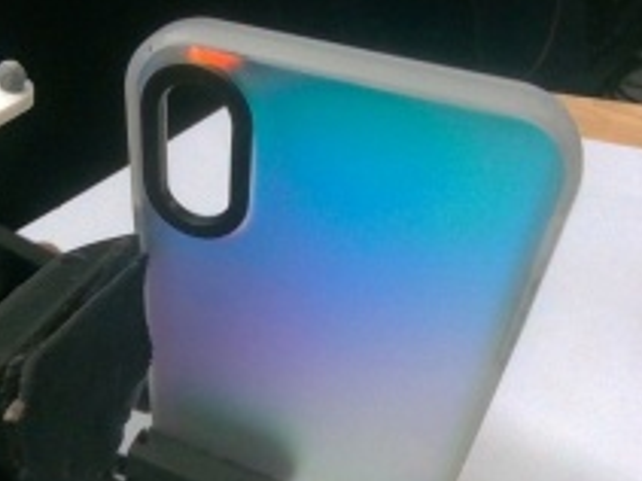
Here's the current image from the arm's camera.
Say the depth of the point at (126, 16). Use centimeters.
It's roughly 119.7 centimeters from the lens.
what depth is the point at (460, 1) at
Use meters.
1.512 meters.
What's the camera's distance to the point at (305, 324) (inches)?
It's roughly 5.4 inches from the lens.
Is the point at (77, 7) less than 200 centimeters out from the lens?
yes
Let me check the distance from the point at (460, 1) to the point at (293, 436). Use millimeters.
Roughly 1518 millimeters in a straight line.
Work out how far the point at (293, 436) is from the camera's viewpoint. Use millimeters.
Depth: 155 millimeters.
